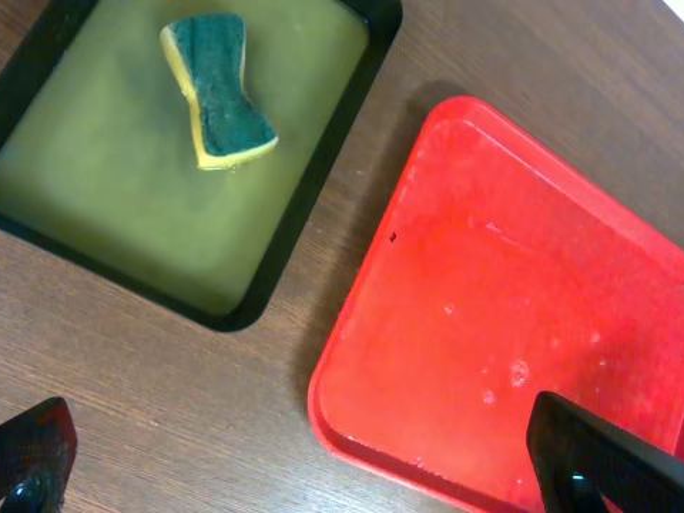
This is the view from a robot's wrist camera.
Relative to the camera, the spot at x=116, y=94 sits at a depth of 0.284 m.
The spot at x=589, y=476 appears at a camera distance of 0.080 m.
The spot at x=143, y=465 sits 0.285 m from the camera.
